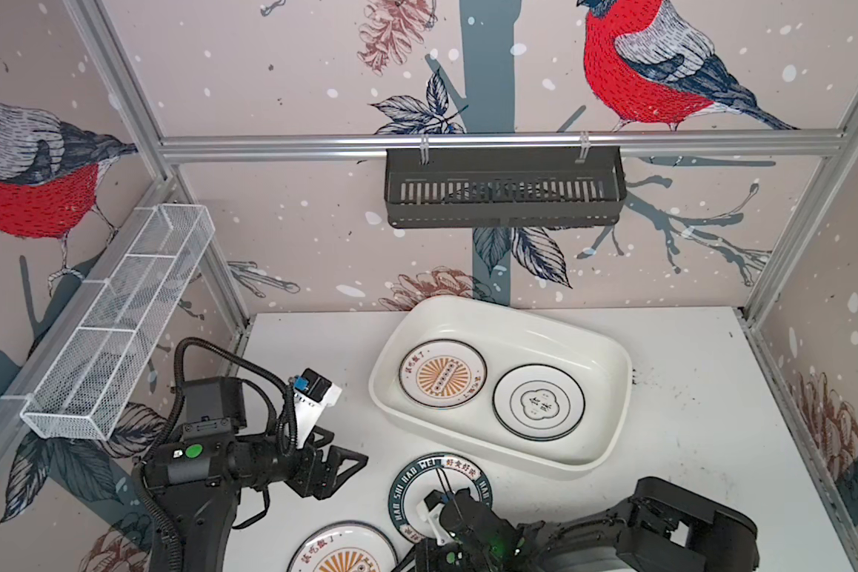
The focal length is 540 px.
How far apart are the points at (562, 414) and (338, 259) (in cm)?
57.9
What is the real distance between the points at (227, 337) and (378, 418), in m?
0.48
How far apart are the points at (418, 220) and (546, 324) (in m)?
0.35
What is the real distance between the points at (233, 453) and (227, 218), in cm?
70.8
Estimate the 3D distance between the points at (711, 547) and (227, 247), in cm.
104.7
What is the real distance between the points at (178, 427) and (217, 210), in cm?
64.0
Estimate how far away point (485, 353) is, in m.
1.16
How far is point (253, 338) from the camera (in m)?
1.22
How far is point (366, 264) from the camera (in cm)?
117.8
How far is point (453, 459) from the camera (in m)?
0.99
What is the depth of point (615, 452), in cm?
90.6
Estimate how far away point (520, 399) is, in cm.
106.7
